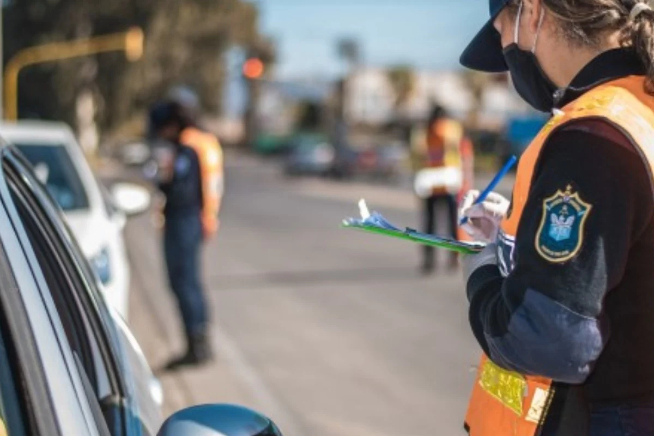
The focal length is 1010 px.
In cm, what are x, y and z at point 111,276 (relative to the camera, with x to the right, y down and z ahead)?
(-116, 32, 545)

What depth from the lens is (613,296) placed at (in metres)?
1.72

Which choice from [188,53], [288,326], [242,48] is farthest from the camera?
[242,48]

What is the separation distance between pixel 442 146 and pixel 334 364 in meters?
4.40

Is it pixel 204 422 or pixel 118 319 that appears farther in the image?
pixel 118 319

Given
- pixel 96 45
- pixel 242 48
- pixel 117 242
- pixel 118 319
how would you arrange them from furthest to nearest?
1. pixel 242 48
2. pixel 96 45
3. pixel 117 242
4. pixel 118 319

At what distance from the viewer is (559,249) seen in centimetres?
162

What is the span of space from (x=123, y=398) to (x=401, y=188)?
33664mm

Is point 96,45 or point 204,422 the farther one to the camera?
point 96,45

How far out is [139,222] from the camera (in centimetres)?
2062

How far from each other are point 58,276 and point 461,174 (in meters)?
8.98

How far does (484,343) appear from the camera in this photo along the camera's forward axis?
5.96 feet

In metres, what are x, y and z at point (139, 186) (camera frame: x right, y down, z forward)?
(-1.53, -0.26, 8.23)

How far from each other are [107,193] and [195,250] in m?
0.77

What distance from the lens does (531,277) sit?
5.44 feet

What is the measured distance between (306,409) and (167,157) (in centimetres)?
206

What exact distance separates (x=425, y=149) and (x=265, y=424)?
943 centimetres

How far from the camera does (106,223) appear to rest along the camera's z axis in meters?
5.97

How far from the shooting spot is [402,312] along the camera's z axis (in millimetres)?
9078

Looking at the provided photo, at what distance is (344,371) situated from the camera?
22.7ft

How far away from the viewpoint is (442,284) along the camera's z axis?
10734mm

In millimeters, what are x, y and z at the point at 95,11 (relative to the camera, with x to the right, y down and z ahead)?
(-10419, -9315, 45438)

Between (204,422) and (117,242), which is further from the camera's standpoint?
(117,242)
